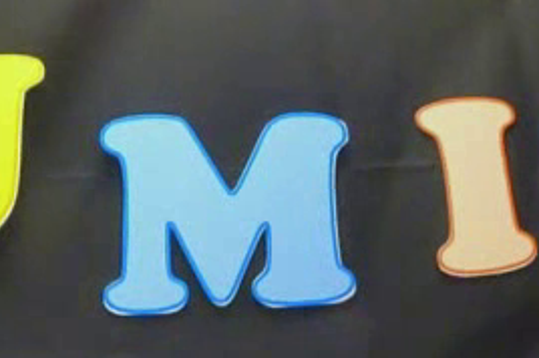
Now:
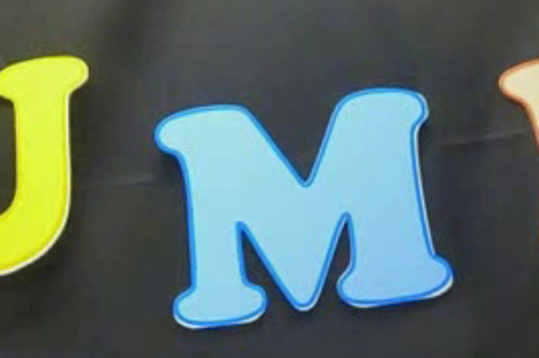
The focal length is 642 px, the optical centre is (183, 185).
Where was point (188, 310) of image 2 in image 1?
[116, 298]
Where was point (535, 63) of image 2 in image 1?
[451, 102]
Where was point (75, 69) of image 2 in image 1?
[32, 68]
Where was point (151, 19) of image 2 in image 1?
[106, 27]
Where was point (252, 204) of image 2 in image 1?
[182, 207]
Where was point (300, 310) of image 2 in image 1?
[217, 306]
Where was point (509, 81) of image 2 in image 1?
[425, 116]
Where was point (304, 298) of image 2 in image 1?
[222, 295]
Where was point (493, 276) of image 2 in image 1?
[392, 289]
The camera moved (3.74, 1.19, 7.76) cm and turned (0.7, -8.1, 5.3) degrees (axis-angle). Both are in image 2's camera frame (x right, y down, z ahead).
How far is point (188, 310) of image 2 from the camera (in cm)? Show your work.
In image 1: (116, 298)
Lens distortion: too large to triangulate
Depth by eye ≈ 75.2 cm
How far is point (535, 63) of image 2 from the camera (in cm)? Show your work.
In image 1: (451, 102)
Lens distortion: too large to triangulate
Depth by eye ≈ 77.3 cm
